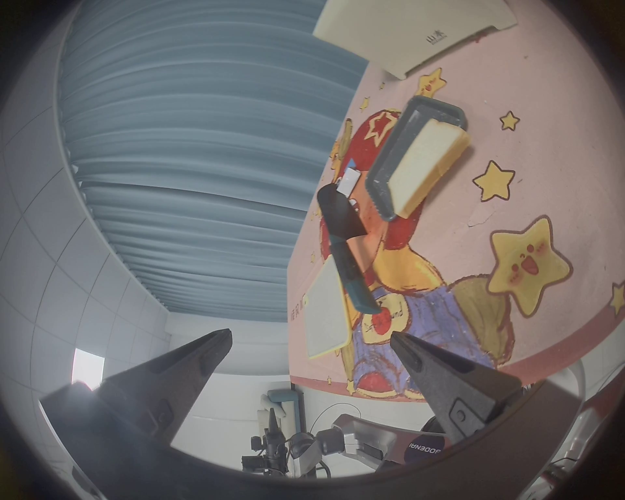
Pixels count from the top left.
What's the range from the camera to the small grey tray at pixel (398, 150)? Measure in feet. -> 0.6
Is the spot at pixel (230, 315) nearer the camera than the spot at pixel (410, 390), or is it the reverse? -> spot at pixel (410, 390)
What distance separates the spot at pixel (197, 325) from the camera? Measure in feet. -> 9.8
